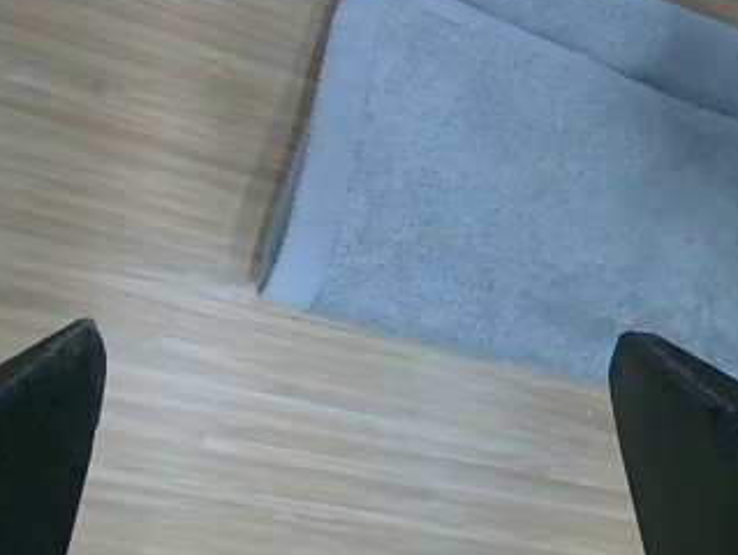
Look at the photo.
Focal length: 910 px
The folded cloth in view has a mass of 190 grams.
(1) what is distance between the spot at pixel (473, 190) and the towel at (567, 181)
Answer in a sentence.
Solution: The spot at pixel (473, 190) and the towel at (567, 181) are 3.5 cm apart.
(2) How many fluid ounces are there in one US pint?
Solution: There are 16 US fluid ounces in one US pint.
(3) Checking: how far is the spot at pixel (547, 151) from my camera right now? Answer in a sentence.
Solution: From the viewpoint of this photo, the spot at pixel (547, 151) is 30.6 cm away.
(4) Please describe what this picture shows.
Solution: A folded greyish-blue towel lies on a light wood-grain surface, with two dark gripper fingers visible at the lower left and right edges.
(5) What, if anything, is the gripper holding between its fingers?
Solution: Nothing
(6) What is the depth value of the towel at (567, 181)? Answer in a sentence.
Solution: The towel at (567, 181) appears at a camera distance of 31.2 cm.
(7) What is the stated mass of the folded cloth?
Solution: 190 grams
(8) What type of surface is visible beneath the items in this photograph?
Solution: A light wood-grain surface
